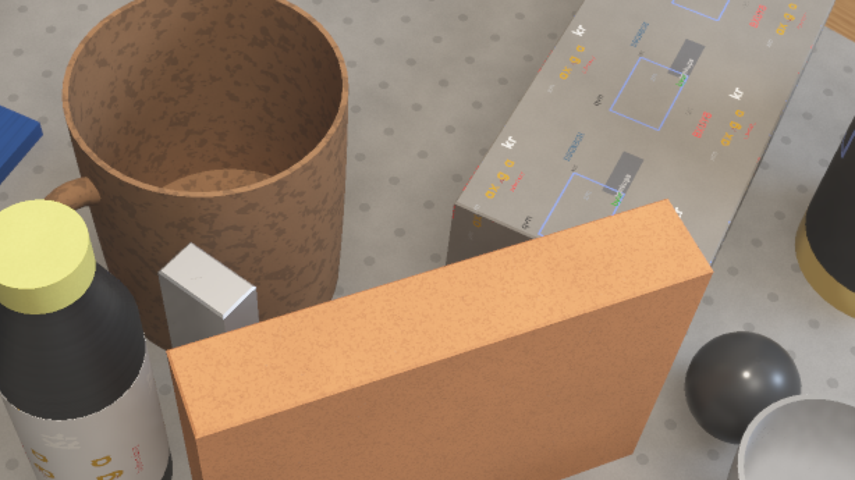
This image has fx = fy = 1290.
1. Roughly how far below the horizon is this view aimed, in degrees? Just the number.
55
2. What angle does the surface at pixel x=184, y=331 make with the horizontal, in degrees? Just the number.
90
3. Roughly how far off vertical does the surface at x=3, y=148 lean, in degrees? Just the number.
90
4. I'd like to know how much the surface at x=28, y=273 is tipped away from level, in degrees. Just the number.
0
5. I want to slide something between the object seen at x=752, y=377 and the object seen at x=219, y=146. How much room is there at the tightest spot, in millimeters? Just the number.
141
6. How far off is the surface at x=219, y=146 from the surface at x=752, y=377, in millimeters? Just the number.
234
